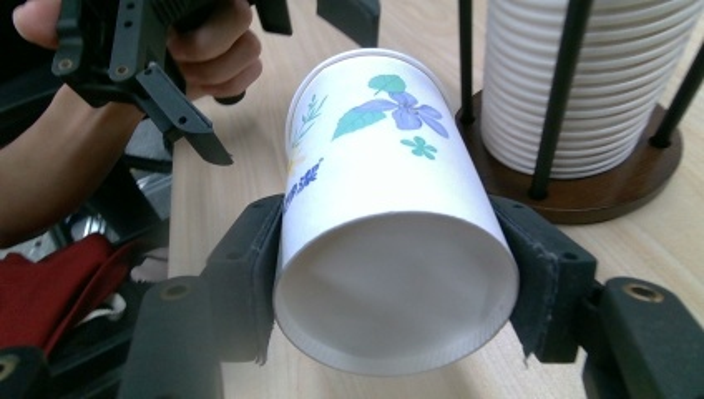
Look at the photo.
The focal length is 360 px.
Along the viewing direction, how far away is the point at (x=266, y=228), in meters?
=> 0.070 meters.
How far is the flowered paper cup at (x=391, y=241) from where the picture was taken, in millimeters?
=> 60 millimeters.
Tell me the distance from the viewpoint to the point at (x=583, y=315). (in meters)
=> 0.064 meters.
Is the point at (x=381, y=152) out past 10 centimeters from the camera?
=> No.
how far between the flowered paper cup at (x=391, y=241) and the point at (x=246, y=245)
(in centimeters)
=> 2.5 centimeters.
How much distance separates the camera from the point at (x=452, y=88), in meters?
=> 0.248 meters.
